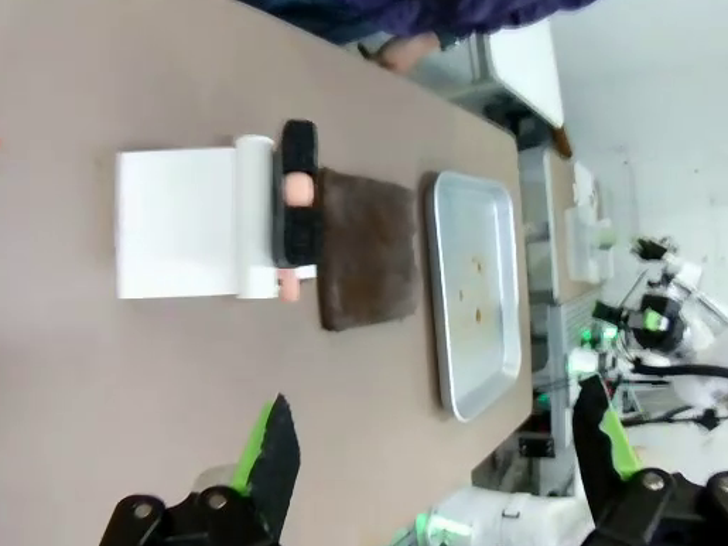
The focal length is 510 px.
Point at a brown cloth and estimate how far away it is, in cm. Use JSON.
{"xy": [368, 266], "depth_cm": 55.6}
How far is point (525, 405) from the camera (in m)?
0.995
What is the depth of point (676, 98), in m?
3.219
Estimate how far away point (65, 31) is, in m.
0.289
